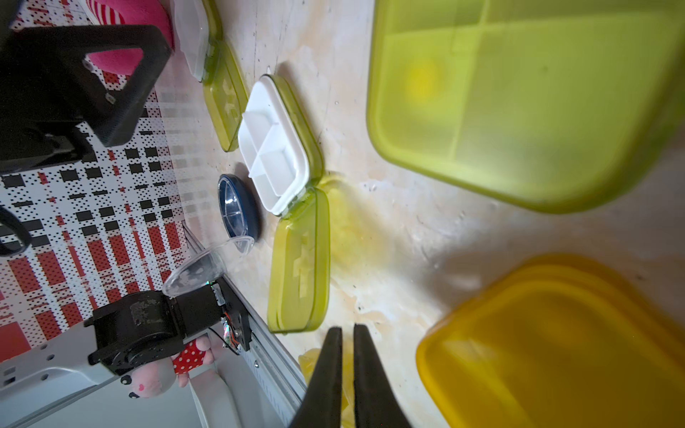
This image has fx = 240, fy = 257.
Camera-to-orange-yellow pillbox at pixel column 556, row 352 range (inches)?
2.4 inches
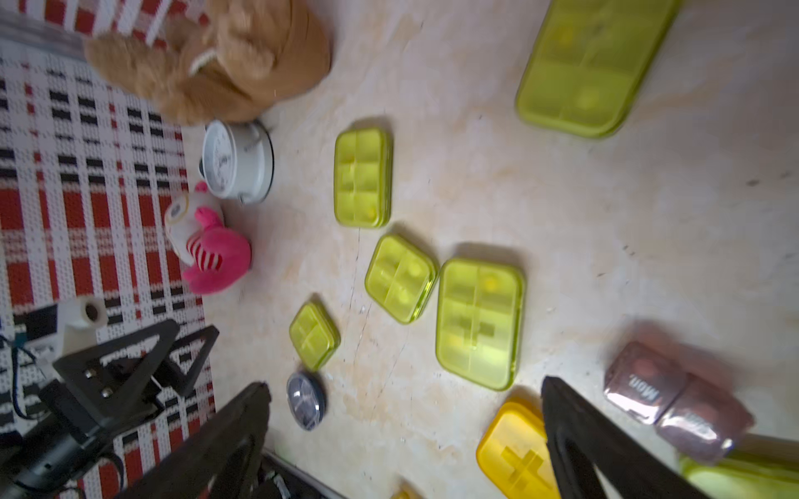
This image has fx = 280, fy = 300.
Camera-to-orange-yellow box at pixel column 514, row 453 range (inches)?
8.8 inches
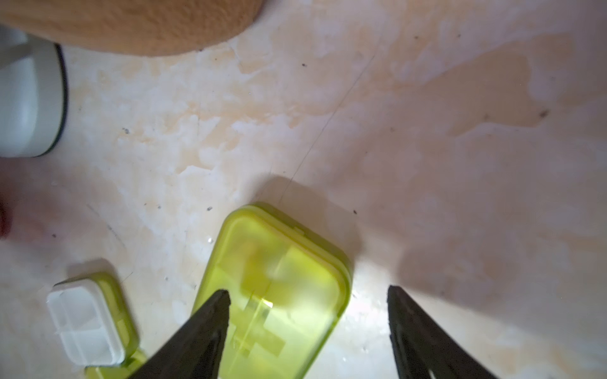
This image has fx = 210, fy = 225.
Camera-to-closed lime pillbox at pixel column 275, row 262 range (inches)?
3.8 inches
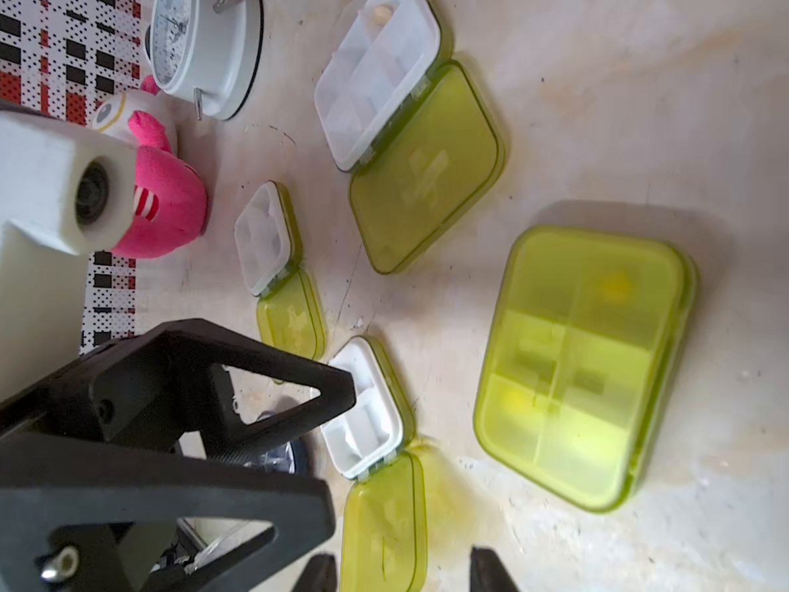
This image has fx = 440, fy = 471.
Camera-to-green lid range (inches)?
9.3 inches
